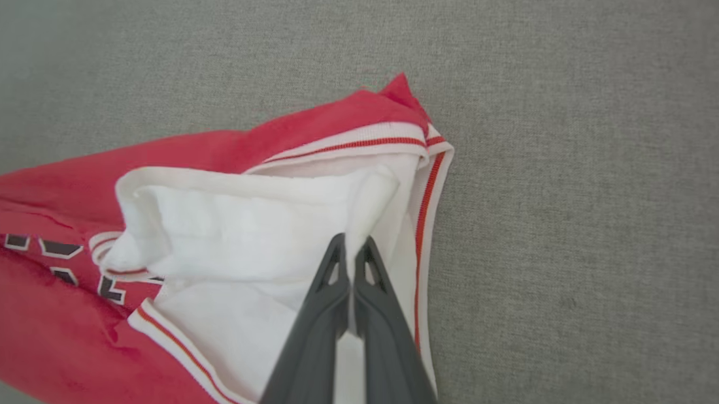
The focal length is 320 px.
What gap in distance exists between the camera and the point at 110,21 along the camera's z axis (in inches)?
9.70

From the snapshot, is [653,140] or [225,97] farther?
[225,97]

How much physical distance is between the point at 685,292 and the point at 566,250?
0.168 ft

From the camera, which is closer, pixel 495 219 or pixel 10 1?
pixel 495 219

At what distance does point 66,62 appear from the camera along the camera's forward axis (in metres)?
0.24

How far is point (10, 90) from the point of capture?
247 mm

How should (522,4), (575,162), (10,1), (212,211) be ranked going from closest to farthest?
(212,211)
(575,162)
(522,4)
(10,1)

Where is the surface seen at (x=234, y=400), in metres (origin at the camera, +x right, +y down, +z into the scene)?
(-0.056, 0.089, 0.142)

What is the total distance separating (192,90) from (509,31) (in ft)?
0.64

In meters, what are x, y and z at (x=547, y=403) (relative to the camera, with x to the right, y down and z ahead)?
(0.078, 0.084, 0.134)

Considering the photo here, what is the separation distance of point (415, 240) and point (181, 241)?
0.10 m

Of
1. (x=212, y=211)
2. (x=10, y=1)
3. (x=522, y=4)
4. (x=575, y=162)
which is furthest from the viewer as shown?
(x=10, y=1)

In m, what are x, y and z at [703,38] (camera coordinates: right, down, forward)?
(0.184, -0.088, 0.162)

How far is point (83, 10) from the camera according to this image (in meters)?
0.26

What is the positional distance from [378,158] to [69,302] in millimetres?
192

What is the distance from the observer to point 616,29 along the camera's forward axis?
0.557ft

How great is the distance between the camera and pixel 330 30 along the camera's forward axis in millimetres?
199

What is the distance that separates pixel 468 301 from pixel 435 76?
4.66 inches

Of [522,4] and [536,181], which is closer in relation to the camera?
[536,181]

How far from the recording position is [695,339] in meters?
0.13

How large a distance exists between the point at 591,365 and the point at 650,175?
9.0 cm

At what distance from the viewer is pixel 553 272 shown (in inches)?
5.62

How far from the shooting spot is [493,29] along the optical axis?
0.18 m
